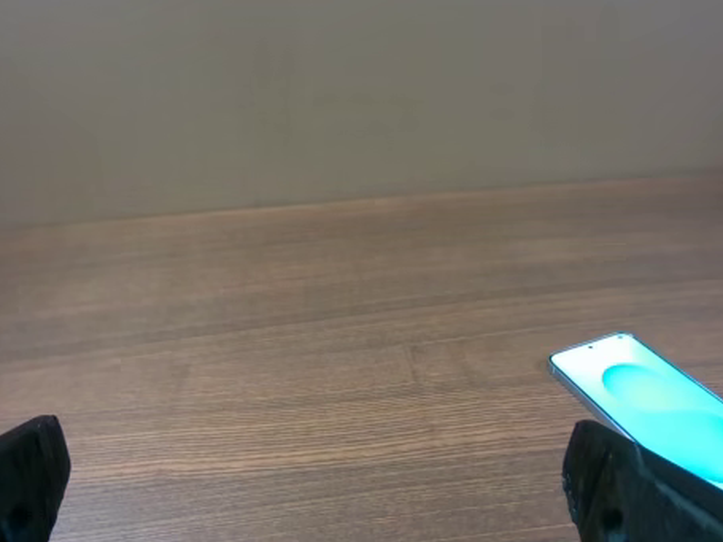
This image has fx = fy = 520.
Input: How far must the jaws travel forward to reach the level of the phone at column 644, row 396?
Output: 17.1 cm
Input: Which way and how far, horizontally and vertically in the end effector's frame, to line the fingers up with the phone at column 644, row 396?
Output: 19.2 cm right, 13.6 cm down
